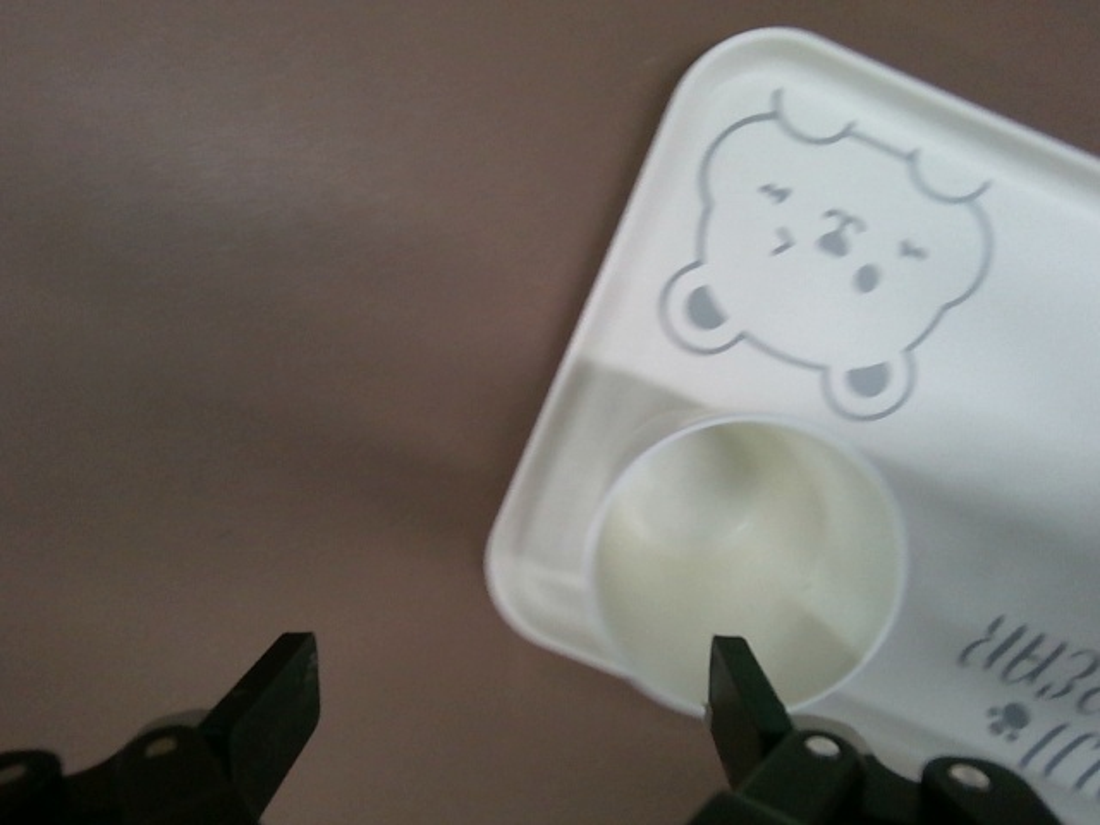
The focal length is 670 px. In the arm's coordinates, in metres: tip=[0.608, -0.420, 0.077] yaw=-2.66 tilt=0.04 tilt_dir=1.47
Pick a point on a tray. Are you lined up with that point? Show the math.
Tray: at (1032, 344)
Going straight down, the gripper lands at: (532, 564)
Offset right in the image ≈ 0.175 m
Offset up in the image ≈ 0.076 m
Image right, in the arm's axes = (cos(yaw), sin(yaw)) = (cos(-2.66), sin(-2.66)) = (-0.886, -0.463)
Image up, in the arm's axes = (-sin(yaw), cos(yaw)) = (0.463, -0.886)
Move = offset right * image right + offset up * image up = 0.175 * (-0.886, -0.463) + 0.076 * (0.463, -0.886) = (-0.120, -0.148) m
Target = tip + move = (0.608, -0.420) + (-0.120, -0.148) = (0.488, -0.568) m
Length of the move = sqrt((-0.120)^2 + (-0.148)^2) = 0.191 m
Lined up (within 0.02 m)? 0.191 >= 0.02, so no
